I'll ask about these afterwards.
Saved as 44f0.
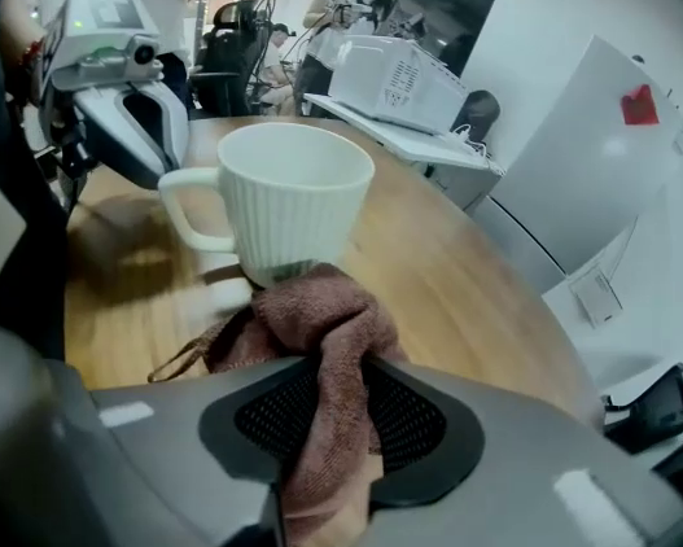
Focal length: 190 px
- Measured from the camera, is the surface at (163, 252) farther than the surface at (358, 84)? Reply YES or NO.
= NO.
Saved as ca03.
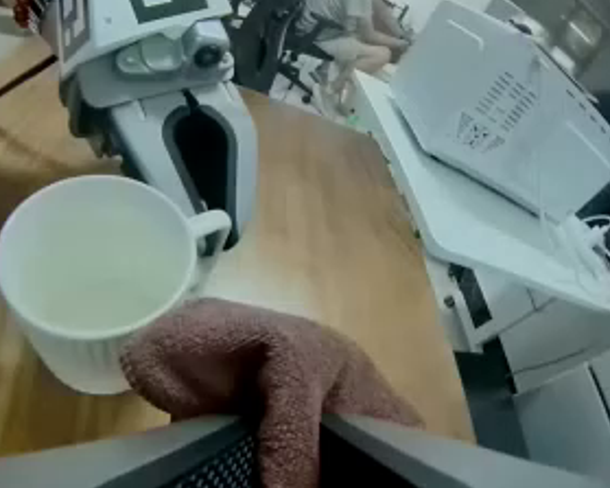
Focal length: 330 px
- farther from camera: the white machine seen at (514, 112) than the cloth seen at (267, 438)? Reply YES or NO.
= YES.
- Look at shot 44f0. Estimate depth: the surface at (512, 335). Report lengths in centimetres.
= 19.6
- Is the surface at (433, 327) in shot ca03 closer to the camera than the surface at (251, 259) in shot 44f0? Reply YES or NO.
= NO.
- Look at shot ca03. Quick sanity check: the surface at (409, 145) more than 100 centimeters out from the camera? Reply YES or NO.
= NO.
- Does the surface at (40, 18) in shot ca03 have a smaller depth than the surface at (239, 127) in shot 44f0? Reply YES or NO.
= YES.
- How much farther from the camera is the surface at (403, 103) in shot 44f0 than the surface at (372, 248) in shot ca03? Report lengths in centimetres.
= 9.9
